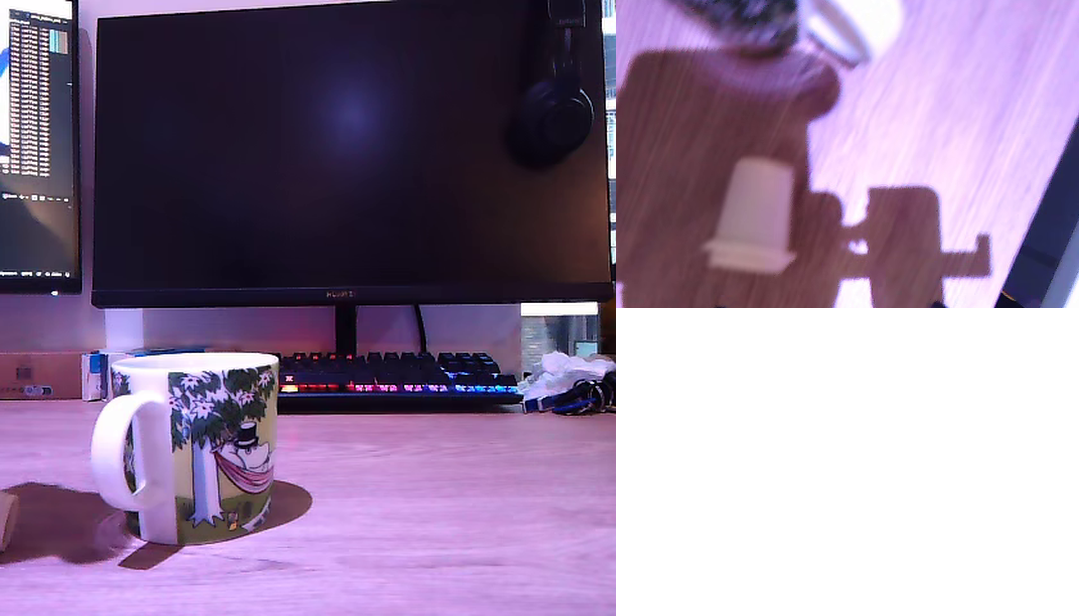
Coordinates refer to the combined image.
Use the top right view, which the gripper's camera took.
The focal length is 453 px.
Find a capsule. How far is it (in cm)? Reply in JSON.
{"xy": [752, 217], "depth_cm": 20.6}
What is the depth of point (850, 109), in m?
0.202
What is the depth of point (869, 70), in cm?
20.0
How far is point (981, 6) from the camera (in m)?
0.196
